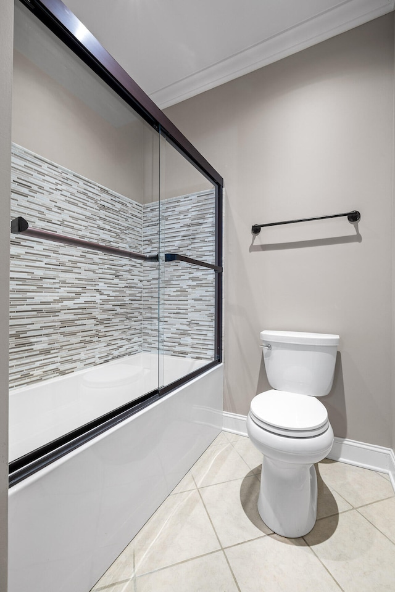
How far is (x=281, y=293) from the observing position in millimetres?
1856

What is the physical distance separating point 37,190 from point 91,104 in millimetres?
422

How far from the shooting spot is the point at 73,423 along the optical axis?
101 cm

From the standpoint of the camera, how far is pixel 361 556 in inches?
42.3

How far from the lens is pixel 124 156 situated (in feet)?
4.83

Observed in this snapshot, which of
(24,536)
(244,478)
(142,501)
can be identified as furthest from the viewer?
(244,478)

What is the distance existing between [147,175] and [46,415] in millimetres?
1176

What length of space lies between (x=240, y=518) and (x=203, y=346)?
93 centimetres

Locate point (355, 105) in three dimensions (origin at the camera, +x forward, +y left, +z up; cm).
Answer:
(165, -89, 107)

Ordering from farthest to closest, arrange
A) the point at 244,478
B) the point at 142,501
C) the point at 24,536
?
the point at 244,478, the point at 142,501, the point at 24,536

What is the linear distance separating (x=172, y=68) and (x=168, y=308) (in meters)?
1.69

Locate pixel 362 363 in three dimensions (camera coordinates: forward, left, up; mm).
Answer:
(1635, -923, -378)

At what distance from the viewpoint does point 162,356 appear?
1.48 metres

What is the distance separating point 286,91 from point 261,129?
0.25m

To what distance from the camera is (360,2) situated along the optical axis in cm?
156

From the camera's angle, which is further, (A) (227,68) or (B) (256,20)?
(A) (227,68)

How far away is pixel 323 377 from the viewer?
1574 millimetres

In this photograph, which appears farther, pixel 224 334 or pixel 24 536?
pixel 224 334

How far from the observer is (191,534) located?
117 centimetres

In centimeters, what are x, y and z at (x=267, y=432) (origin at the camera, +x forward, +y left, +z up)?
(116, -28, -54)

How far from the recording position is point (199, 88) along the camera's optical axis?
2.13 metres

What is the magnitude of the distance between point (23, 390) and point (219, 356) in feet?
4.04

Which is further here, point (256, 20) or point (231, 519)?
point (256, 20)
